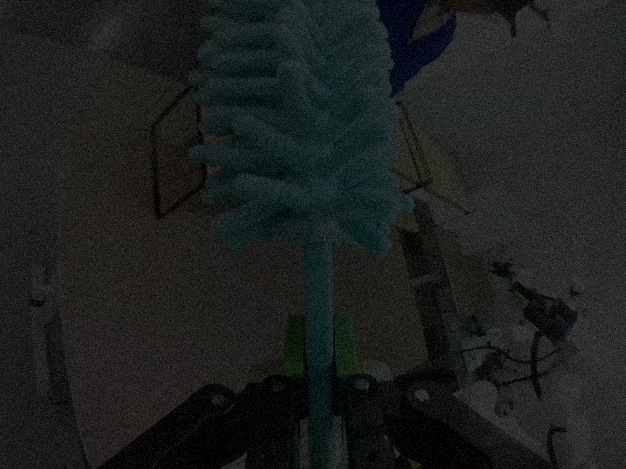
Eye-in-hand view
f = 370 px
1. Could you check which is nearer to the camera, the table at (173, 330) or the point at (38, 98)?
table at (173, 330)
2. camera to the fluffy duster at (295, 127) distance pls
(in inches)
4.5
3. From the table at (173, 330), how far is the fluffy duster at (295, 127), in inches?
21.6
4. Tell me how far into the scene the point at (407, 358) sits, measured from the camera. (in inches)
46.2
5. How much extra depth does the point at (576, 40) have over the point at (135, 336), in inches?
50.5
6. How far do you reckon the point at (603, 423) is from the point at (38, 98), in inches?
198.7
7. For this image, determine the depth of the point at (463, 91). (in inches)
97.0
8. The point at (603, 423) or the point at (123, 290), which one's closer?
point at (123, 290)
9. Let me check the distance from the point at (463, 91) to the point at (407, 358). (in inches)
83.7
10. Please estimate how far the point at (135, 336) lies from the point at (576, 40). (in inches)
112.7
